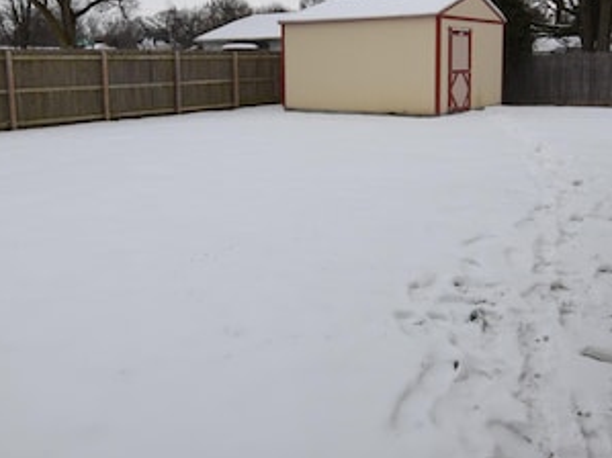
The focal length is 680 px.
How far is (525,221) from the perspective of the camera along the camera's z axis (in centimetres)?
510

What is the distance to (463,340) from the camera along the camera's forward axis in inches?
125

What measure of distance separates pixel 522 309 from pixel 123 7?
3023cm

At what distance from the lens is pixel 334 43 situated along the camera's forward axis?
14.9 m

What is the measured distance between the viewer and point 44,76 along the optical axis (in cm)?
1289

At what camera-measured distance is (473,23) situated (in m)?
14.8

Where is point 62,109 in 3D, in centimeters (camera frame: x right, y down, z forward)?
(-471, -236, 1326)

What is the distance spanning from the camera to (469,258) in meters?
4.24

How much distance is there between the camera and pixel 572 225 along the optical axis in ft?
16.5

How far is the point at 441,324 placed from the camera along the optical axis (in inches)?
132

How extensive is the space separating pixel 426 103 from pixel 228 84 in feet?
17.1

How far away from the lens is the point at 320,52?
15159 mm

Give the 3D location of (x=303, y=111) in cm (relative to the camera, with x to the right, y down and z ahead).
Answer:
(-3, -277, 1565)

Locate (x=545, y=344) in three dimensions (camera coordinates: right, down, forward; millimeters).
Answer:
(1097, 517, 3136)
